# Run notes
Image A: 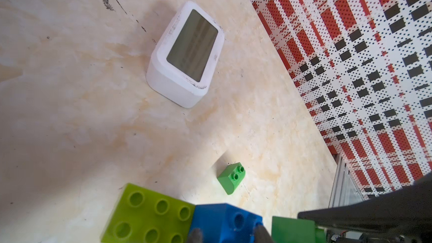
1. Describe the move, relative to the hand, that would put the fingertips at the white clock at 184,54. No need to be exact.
5 cm to the left, 8 cm up, 18 cm forward
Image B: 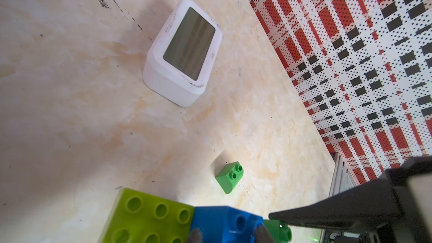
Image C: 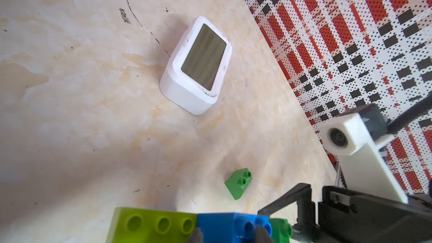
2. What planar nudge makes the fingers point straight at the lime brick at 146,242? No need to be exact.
4 cm to the left, 0 cm down
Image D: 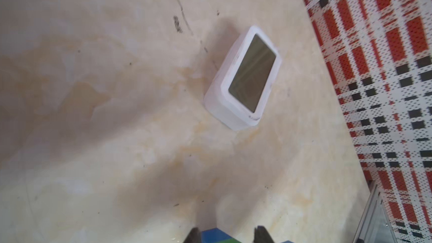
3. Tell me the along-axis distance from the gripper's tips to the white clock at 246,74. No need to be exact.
about 18 cm
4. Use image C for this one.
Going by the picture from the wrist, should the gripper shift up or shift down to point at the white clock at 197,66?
up
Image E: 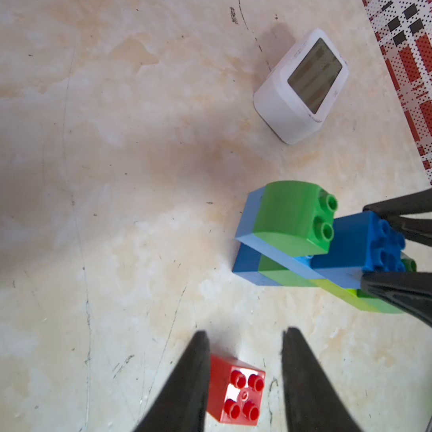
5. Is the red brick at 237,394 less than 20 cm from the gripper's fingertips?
yes
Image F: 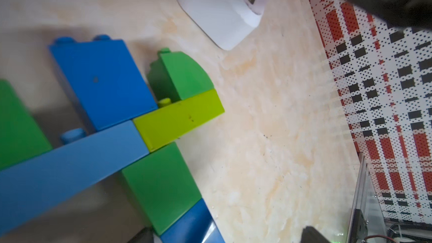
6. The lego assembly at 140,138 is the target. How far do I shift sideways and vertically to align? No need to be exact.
5 cm to the left, 5 cm up
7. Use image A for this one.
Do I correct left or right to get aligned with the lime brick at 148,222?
left
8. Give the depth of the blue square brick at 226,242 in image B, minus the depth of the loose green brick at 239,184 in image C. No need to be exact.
-15 cm
